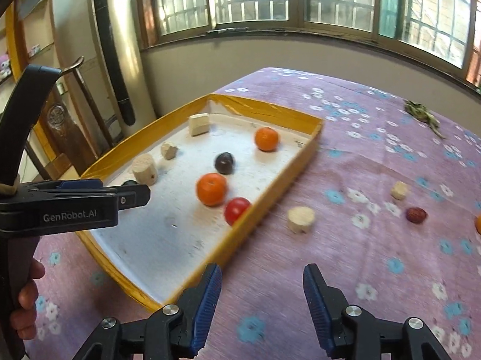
will need to grip the orange at (209, 188), how wide is it
Tell me briefly.
3.3 cm wide.

Need depth of the tray at (160, 247) from the camera. Answer in a sentence.
The tray at (160, 247) sits about 20.4 cm away.

Find the real distance, not the image one, between the tray at (160, 247) and the smooth red tomato at (237, 205). Tell me briefly.
Somewhere around 9.0 cm.

